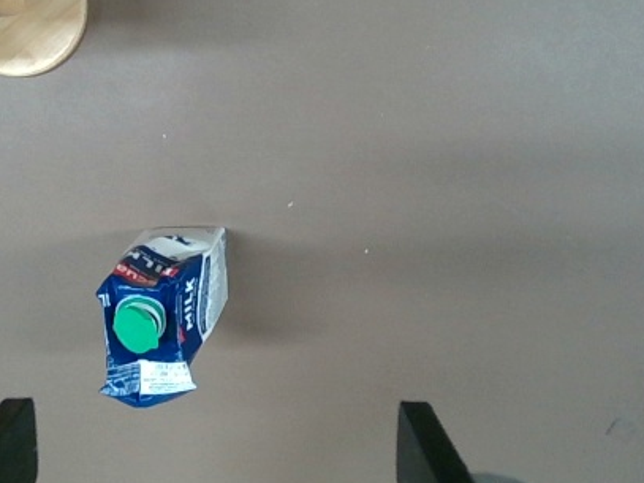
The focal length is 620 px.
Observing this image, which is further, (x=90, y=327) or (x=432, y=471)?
(x=90, y=327)

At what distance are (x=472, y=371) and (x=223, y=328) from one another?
24.3 centimetres

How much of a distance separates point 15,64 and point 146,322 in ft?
0.960

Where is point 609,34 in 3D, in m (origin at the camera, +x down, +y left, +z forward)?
(-0.183, -0.251, 0.555)

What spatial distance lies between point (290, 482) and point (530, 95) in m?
0.437

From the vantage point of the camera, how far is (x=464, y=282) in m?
0.596

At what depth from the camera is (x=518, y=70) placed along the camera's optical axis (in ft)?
1.823

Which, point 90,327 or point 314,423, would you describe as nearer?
point 90,327

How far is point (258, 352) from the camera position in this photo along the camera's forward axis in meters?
0.597

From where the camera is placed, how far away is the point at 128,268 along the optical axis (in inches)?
16.25

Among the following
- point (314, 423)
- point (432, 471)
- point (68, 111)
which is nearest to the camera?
point (432, 471)

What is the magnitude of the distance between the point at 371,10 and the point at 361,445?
0.415 meters

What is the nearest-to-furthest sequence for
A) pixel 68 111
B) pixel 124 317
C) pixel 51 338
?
pixel 124 317, pixel 68 111, pixel 51 338

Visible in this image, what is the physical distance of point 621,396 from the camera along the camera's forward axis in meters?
0.633

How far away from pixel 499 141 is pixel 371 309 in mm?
194

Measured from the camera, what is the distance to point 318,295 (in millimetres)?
589

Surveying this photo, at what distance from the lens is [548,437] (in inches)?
25.12

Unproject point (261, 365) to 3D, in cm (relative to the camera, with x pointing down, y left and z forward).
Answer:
(11.9, 5.9, 60.1)

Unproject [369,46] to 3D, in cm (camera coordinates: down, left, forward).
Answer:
(-17.3, -4.1, 54.1)

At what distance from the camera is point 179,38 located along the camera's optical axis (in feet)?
1.726

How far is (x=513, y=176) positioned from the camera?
57.7 cm

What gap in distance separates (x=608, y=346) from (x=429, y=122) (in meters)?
0.277
